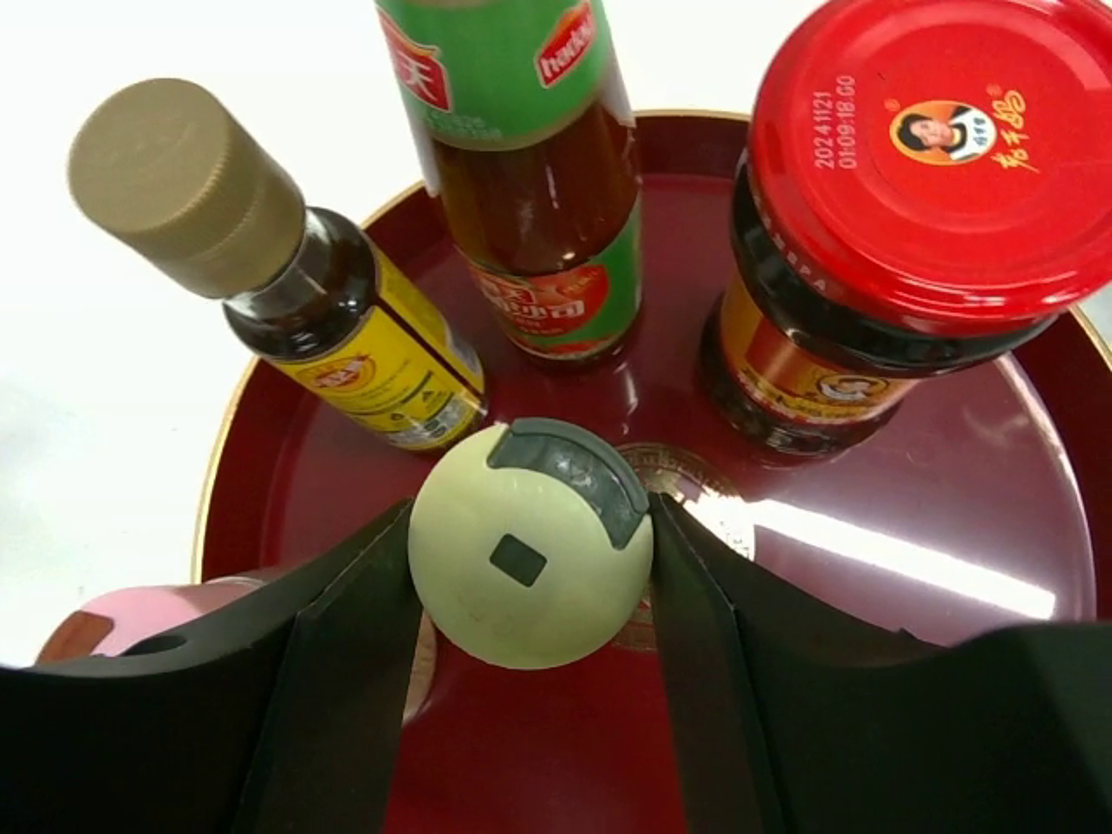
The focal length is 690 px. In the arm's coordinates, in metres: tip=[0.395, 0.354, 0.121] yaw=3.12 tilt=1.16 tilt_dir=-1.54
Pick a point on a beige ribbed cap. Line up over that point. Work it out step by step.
Beige ribbed cap: at (188, 188)
Going straight down, the gripper lands at: (536, 511)
Error right in the picture ≈ -0.043 m
Error up in the picture ≈ 0.042 m
Picture right, in the arm's axes = (cos(yaw), sin(yaw)) = (cos(3.12), sin(3.12)) = (-1.000, 0.022)
Picture up, in the arm's axes = (-sin(yaw), cos(yaw)) = (-0.022, -1.000)
Move = error right × picture right + error up × picture up = -0.043 × (-1.000, 0.022) + 0.042 × (-0.022, -1.000) = (0.042, -0.043) m
New position = tip + move = (0.395, 0.354) + (0.042, -0.043) = (0.437, 0.311) m
Length of the move = √(0.042² + (-0.043)²) = 0.060 m
Lined up already (within 0.02 m)? 0.060 ≥ 0.02, so no
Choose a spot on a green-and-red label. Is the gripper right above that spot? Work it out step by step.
Green-and-red label: at (508, 84)
Going straight down, the gripper lands at: (536, 511)
Error right in the picture ≈ 0.005 m, ignoring height (the point only appears left of the landing spot because of the viewpoint)
Error up in the picture ≈ 0.063 m
Picture right, in the arm's axes = (cos(yaw), sin(yaw)) = (cos(3.12), sin(3.12)) = (-1.000, 0.022)
Picture up, in the arm's axes = (-sin(yaw), cos(yaw)) = (-0.022, -1.000)
Move = error right × picture right + error up × picture up = 0.005 × (-1.000, 0.022) + 0.063 × (-0.022, -1.000) = (-0.006, -0.063) m
New position = tip + move = (0.395, 0.354) + (-0.006, -0.063) = (0.389, 0.291) m
Length of the move = √((-0.006)² + (-0.063)²) = 0.063 m
Lined up (within 0.02 m)? 0.063 ≥ 0.02, so no
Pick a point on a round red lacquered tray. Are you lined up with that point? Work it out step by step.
Round red lacquered tray: at (1027, 469)
Going straight down, the gripper lands at: (536, 511)
Error right in the picture ≈ 0.149 m
Error up in the picture ≈ 0.023 m
Picture right, in the arm's axes = (cos(yaw), sin(yaw)) = (cos(3.12), sin(3.12)) = (-1.000, 0.022)
Picture up, in the arm's axes = (-sin(yaw), cos(yaw)) = (-0.022, -1.000)
Move = error right × picture right + error up × picture up = 0.149 × (-1.000, 0.022) + 0.023 × (-0.022, -1.000) = (-0.150, -0.020) m
New position = tip + move = (0.395, 0.354) + (-0.150, -0.020) = (0.245, 0.334) m
Length of the move = √((-0.150)² + (-0.020)²) = 0.151 m
Lined up (within 0.02 m)? 0.151 ≥ 0.02, so no
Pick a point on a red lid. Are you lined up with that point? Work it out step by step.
Red lid: at (947, 157)
Going straight down, the gripper lands at: (536, 511)
Error right in the picture ≈ 0.075 m
Error up in the picture ≈ 0.048 m
Picture right, in the arm's axes = (cos(yaw), sin(yaw)) = (cos(3.12), sin(3.12)) = (-1.000, 0.022)
Picture up, in the arm's axes = (-sin(yaw), cos(yaw)) = (-0.022, -1.000)
Move = error right × picture right + error up × picture up = 0.075 × (-1.000, 0.022) + 0.048 × (-0.022, -1.000) = (-0.076, -0.046) m
New position = tip + move = (0.395, 0.354) + (-0.076, -0.046) = (0.319, 0.308) m
Length of the move = √((-0.076)² + (-0.046)²) = 0.089 m
Lined up (within 0.02 m)? 0.089 ≥ 0.02, so no
